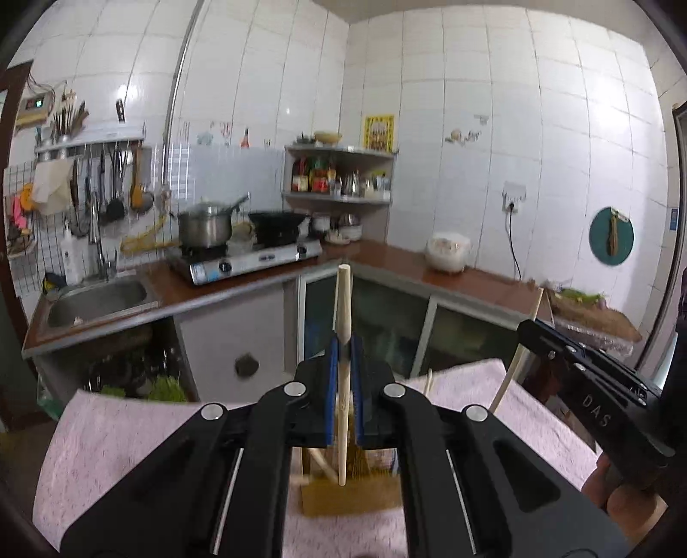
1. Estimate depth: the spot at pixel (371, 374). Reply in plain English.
The spot at pixel (371, 374) has a depth from the camera of 0.091 m.
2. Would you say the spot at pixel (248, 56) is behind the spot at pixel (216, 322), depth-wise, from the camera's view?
yes
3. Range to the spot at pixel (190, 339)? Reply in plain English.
As far as I can tell, the spot at pixel (190, 339) is 0.872 m from the camera.
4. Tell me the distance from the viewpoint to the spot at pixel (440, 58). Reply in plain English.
Looking through the camera, the spot at pixel (440, 58) is about 1.295 m away.
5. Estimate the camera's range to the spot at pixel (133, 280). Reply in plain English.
The spot at pixel (133, 280) sits 0.873 m from the camera.
